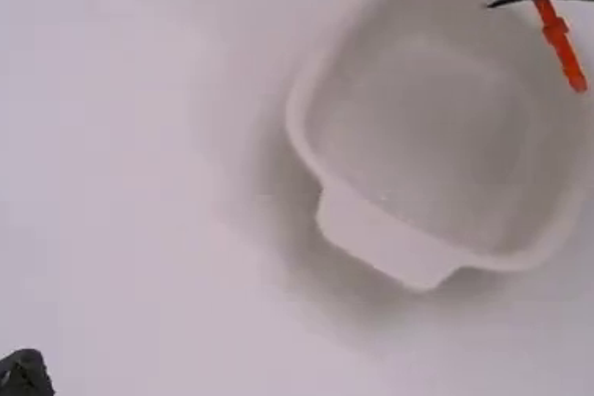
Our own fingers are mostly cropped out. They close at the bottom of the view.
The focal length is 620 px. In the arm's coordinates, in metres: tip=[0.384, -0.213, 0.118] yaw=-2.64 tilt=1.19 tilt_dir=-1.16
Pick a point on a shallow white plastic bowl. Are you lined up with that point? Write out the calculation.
Shallow white plastic bowl: pixel (385, 238)
Where the gripper would land, going straight down: below the picture
Gap right in the picture ≈ 0.037 m
Gap up in the picture ≈ 0.101 m
Picture right, in the arm's axes = (cos(yaw), sin(yaw)) = (cos(-2.64), sin(-2.64)) = (-0.877, -0.481)
Picture up, in the arm's axes = (-sin(yaw), cos(yaw)) = (0.481, -0.877)
Move = gap right × picture right + gap up × picture up = 0.037 × (-0.877, -0.481) + 0.101 × (0.481, -0.877) = (0.016, -0.106) m
Goal = tip + move = (0.384, -0.213) + (0.016, -0.106) = (0.400, -0.319) m
Length of the move = √(0.016² + (-0.106)²) = 0.107 m
Lined up (within 0.02 m)? 0.107 ≥ 0.02, so no
